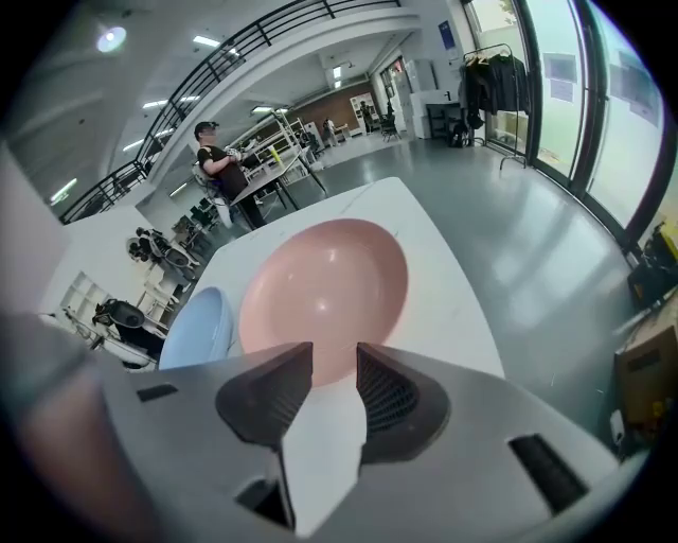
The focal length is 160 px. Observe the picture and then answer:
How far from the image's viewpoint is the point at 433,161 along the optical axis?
6.452 feet

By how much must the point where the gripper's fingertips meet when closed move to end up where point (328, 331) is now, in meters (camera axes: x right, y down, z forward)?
(-0.004, 0.029, 0.092)

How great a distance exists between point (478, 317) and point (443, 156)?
299.5 centimetres

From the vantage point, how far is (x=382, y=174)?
7.272 feet

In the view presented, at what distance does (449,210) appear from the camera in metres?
1.290

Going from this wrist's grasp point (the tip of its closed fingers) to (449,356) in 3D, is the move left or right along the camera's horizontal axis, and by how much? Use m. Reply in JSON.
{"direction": "right", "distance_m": 0.118}

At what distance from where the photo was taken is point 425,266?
20.0 centimetres

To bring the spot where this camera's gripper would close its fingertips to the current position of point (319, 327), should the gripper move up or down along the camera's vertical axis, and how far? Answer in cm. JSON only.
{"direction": "down", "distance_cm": 2.7}

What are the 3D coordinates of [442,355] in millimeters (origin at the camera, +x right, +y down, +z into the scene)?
(104, 88, 132)

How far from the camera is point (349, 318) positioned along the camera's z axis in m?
0.198

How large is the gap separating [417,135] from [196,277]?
5.716 m

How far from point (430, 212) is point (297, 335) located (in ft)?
5.374

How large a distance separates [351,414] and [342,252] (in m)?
0.222

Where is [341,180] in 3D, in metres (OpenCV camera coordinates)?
(0.068, -1.506, 2.592)

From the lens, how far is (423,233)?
233mm

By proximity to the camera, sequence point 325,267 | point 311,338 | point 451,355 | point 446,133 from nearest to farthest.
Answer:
point 451,355 < point 311,338 < point 325,267 < point 446,133

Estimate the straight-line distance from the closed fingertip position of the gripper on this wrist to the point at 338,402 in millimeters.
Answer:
96

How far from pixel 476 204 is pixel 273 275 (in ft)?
5.979

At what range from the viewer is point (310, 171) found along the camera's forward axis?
2.132 metres

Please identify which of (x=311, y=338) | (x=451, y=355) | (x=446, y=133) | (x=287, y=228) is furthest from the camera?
(x=446, y=133)

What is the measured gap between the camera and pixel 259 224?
74.42 inches

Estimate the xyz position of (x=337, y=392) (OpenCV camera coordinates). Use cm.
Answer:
(0.0, 13.5, 14.7)

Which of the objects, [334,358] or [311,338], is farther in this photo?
[311,338]

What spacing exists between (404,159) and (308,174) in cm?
231.4

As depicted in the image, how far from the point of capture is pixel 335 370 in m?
0.142

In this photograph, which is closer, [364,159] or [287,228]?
[287,228]

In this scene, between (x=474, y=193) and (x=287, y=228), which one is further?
(x=474, y=193)
